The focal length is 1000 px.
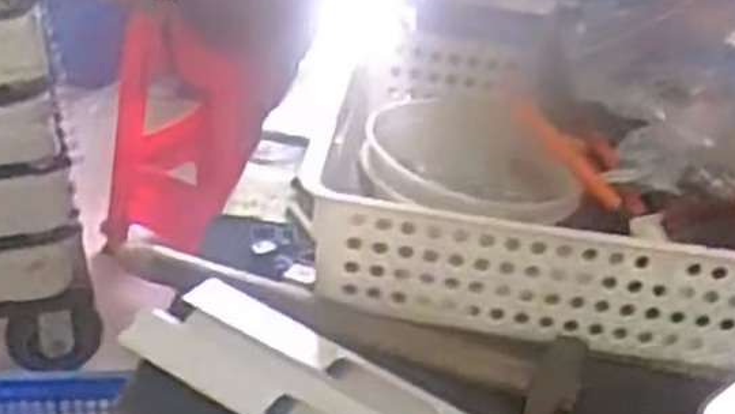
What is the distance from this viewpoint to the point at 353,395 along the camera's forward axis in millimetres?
503

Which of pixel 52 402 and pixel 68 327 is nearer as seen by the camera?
pixel 52 402

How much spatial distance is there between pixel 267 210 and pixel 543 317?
0.675 feet

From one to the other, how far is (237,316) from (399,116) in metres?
0.21

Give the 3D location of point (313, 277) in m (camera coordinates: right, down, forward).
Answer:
(-0.032, 0.043, 0.609)

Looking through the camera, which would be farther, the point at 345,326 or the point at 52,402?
the point at 52,402

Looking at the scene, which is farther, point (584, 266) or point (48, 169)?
point (48, 169)

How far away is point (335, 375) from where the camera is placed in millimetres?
514

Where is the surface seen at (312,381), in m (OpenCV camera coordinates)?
(-0.028, 0.088, 0.507)

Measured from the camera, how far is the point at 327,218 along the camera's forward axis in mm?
555

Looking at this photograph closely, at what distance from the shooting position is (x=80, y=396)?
121.2 centimetres

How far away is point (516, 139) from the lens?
66.9cm

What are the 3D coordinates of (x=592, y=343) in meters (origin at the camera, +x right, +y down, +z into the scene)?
(0.131, 0.080, 0.576)

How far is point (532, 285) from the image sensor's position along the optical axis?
0.56m

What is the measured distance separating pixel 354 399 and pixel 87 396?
794mm

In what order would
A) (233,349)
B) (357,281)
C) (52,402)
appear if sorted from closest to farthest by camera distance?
(233,349) → (357,281) → (52,402)

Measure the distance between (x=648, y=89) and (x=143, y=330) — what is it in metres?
0.35

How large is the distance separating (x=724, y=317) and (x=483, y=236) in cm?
14.7

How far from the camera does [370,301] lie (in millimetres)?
583

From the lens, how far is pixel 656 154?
24.85 inches

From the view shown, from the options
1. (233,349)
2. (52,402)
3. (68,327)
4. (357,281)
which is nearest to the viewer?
(233,349)

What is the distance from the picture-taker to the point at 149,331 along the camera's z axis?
1.737ft

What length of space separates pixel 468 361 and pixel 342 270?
3.52 inches
